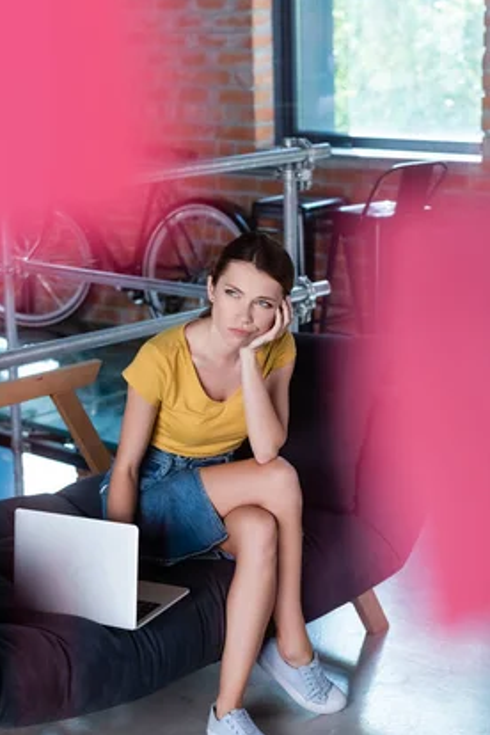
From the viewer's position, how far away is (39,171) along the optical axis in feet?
22.8

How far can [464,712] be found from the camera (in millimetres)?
2615

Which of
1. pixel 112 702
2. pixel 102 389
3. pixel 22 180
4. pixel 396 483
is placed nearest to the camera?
pixel 112 702

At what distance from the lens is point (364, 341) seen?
10.1 feet

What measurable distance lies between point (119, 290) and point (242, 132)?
90 centimetres

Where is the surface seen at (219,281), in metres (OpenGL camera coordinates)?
(-0.04, 0.15, -2.50)

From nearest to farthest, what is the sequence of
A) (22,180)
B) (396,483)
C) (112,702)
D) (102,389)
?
(112,702) → (396,483) → (102,389) → (22,180)

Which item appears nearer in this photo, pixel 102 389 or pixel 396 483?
pixel 396 483

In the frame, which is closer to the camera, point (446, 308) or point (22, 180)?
point (446, 308)

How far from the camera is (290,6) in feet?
20.2

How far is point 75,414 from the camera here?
312cm

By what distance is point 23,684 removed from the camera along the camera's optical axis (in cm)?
218

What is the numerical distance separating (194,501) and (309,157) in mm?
1432

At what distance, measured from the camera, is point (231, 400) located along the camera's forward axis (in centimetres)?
262

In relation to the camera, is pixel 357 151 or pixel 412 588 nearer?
pixel 412 588

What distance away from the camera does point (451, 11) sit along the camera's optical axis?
5738mm

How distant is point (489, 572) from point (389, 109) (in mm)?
3004

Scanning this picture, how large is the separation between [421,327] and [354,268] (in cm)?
35

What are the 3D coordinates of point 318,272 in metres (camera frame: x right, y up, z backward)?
(0.30, 0.39, -5.95)

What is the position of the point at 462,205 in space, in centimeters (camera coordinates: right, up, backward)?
(83, 62, -558)

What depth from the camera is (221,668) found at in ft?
8.49

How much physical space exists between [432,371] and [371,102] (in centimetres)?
127

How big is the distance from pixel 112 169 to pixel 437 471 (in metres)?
2.88
